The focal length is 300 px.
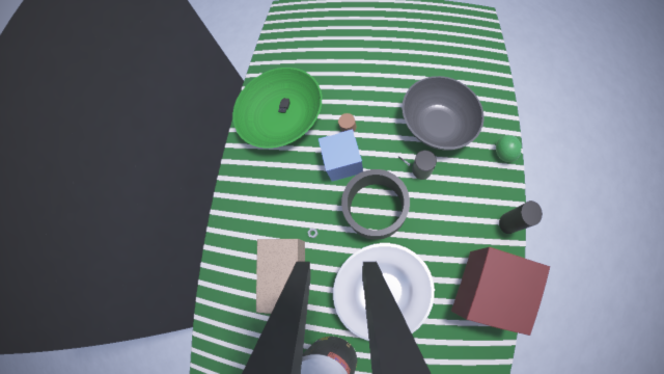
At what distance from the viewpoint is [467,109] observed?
1.433 feet

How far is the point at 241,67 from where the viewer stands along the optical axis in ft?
4.447

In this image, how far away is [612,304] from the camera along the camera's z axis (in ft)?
2.554

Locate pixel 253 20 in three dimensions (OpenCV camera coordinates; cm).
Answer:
(-43.6, -92.8, 144.9)

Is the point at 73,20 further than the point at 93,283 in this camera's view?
No

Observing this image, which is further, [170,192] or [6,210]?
[170,192]

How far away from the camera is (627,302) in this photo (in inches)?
29.92

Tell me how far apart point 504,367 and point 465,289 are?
0.158m

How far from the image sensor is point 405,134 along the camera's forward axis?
1.521ft

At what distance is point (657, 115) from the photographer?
0.923m

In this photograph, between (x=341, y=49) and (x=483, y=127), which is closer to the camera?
(x=483, y=127)

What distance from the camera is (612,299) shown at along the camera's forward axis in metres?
0.785

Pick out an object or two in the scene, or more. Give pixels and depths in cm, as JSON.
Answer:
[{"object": "cylinder", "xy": [423, 164], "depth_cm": 40.3}, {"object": "block", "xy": [340, 155], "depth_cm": 41.6}, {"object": "bowl", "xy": [399, 278], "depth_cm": 40.1}, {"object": "can", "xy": [329, 357], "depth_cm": 29.3}, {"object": "box", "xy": [275, 269], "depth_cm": 39.5}]

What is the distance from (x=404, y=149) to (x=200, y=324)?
0.441 meters

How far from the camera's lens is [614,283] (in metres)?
0.801

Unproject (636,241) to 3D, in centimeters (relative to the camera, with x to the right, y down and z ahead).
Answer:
(135.6, 24.3, 81.8)

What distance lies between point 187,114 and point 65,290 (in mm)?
523

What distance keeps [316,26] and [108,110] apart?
45.7 centimetres
